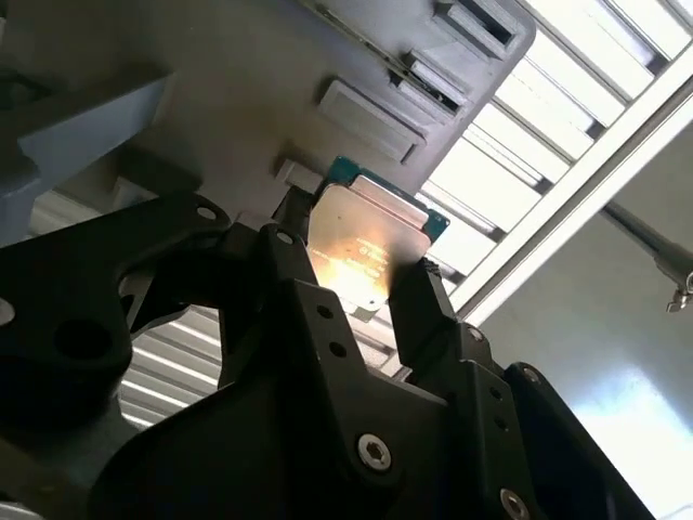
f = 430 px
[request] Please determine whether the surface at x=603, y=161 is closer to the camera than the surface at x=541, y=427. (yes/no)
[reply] no
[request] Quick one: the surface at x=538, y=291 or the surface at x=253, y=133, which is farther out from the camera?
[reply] the surface at x=538, y=291
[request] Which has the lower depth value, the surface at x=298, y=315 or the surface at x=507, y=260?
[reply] the surface at x=298, y=315
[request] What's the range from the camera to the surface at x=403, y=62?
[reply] 0.213 meters
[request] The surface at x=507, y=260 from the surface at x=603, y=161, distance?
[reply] 0.081 meters
